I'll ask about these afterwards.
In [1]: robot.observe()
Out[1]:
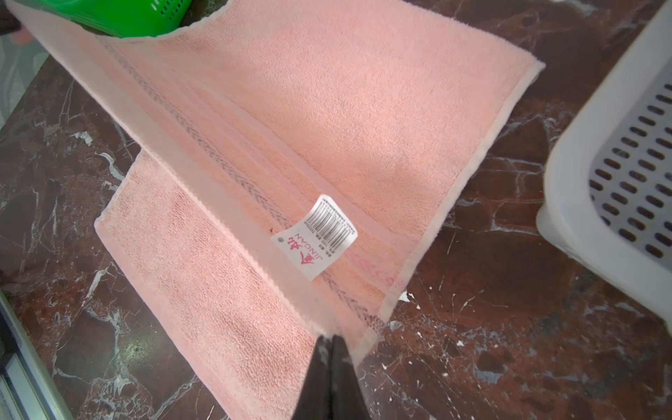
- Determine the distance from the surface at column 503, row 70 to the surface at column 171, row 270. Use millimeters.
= 379
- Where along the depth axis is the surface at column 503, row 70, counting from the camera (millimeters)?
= 209
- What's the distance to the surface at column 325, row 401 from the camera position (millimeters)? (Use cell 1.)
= 64
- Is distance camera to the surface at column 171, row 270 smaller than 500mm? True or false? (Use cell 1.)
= True.
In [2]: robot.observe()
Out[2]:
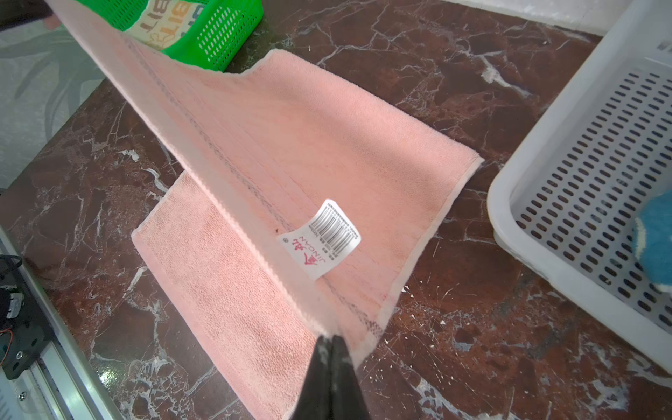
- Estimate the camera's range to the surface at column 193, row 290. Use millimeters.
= 319
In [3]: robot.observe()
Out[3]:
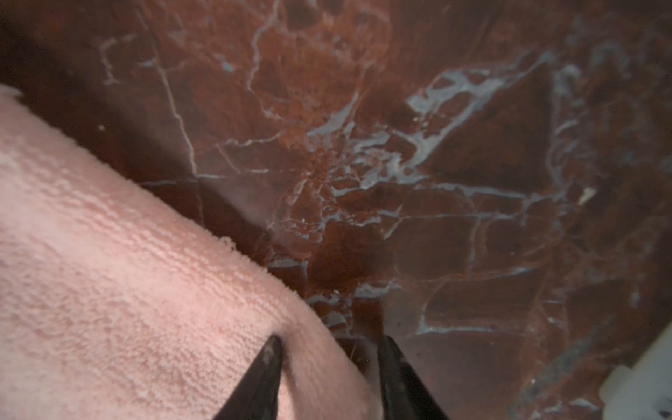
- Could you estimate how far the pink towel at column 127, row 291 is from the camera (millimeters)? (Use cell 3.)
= 80
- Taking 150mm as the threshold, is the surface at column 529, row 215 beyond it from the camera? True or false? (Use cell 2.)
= True.
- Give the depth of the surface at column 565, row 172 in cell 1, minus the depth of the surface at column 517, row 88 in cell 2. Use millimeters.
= -209
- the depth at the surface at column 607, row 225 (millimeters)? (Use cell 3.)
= 88
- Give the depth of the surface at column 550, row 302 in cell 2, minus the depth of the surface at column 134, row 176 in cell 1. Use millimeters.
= -73
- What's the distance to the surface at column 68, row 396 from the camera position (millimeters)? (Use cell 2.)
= 312
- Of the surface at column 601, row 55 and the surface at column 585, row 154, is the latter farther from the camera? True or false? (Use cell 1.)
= False.
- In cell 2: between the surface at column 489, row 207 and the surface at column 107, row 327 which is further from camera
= surface at column 107, row 327
